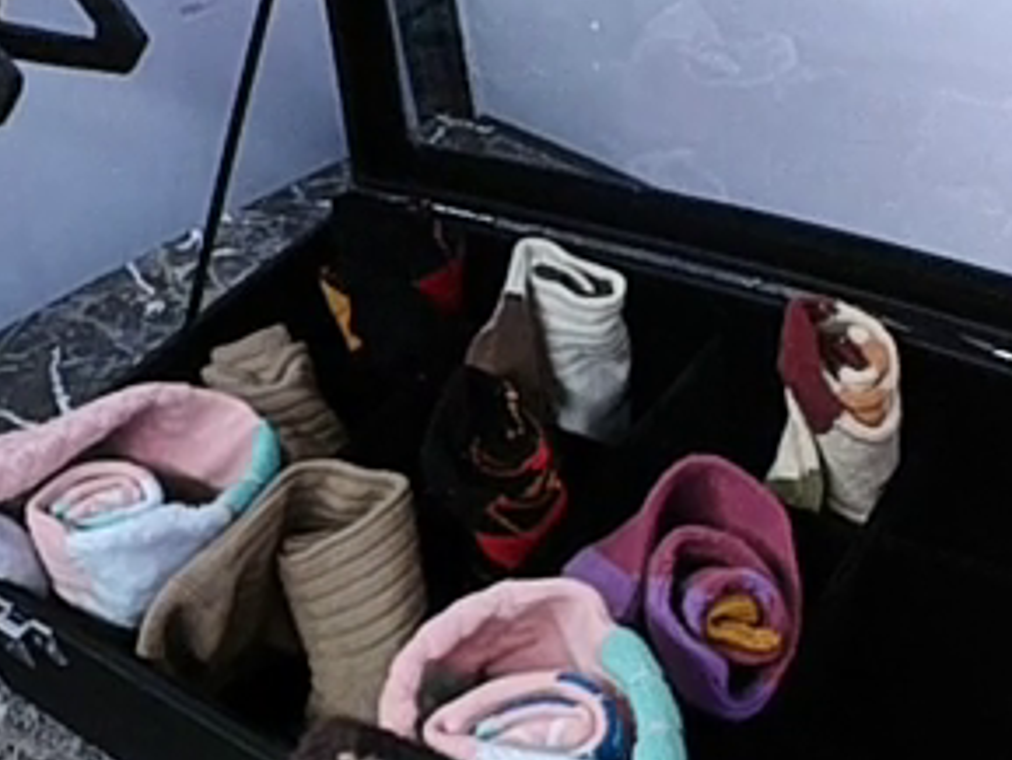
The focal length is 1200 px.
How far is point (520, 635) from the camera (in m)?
0.292
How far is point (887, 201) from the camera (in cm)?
49.1
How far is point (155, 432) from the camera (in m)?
0.384
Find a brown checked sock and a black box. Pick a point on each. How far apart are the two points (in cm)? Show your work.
Brown checked sock: at (274, 369), depth ≈ 44.2 cm
Black box: at (625, 99), depth ≈ 61.4 cm
Difference across the image ≈ 24.6 cm
Depth difference = 61.4 - 44.2 = 17.2 cm
Distance = √(difference across the image² + depth difference²) = √(24.6² + 17.2²) = 30.0 cm
